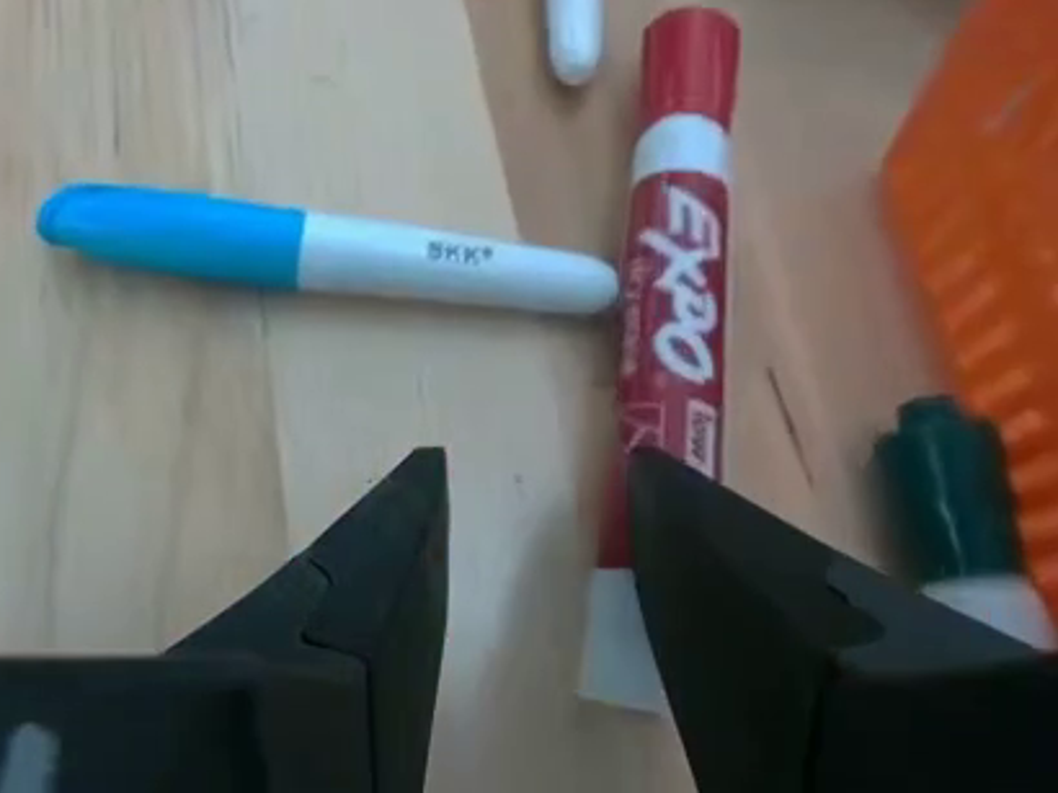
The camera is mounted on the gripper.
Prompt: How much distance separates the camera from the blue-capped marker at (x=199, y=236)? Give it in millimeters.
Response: 123 mm.

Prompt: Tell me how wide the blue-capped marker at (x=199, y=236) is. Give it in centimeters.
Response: 1.1 cm.

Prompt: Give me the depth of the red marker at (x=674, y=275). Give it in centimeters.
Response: 12.7 cm.

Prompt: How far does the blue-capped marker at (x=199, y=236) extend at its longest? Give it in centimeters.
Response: 8.8 cm.

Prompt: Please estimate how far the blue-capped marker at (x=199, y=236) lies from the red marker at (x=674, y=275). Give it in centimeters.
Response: 7.1 cm.

